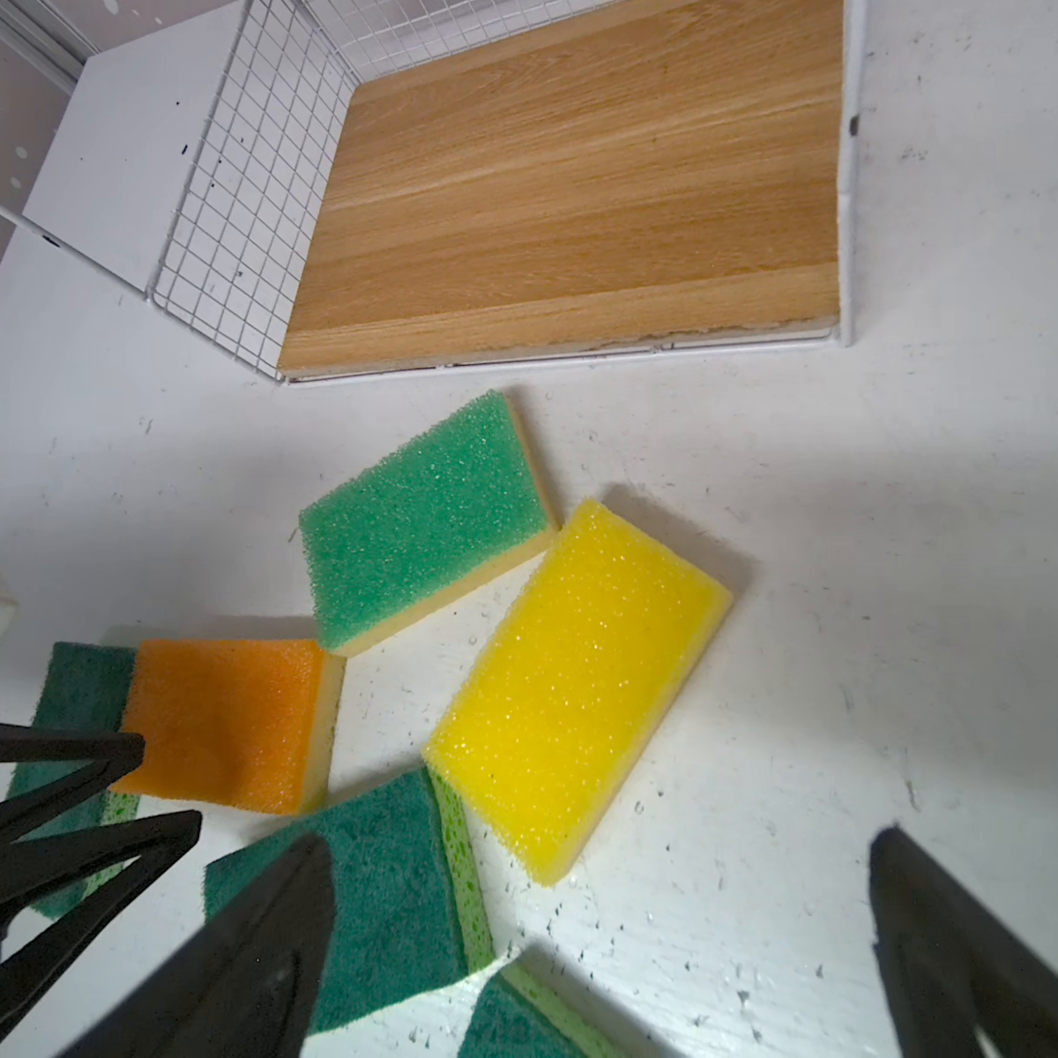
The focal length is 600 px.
If the orange sponge at (x=228, y=703) tows the yellow sponge at (x=587, y=659) behind it, which way is the pair heading in the image, left or right?
Answer: Left.
Which way do you tap the light green sponge at (x=440, y=519), left or right in this view, to close the gap between it and the orange sponge at (x=228, y=703)?
Answer: Left.
